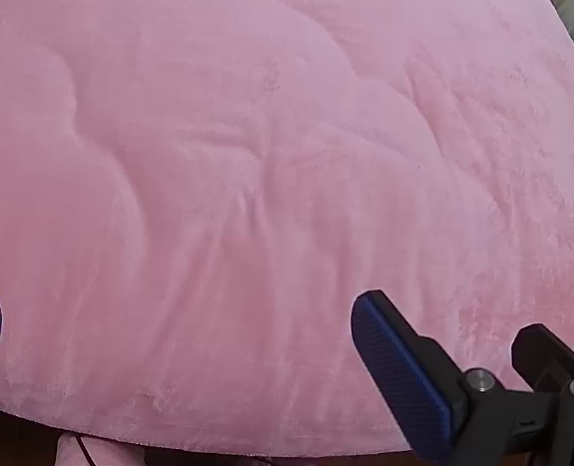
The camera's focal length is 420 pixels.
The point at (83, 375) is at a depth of 13.5 in.
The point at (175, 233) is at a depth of 15.4 in.
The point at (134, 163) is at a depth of 15.8 in.
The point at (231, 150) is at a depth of 16.9 in.
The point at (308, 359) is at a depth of 15.2 in.
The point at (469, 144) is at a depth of 19.8 in.
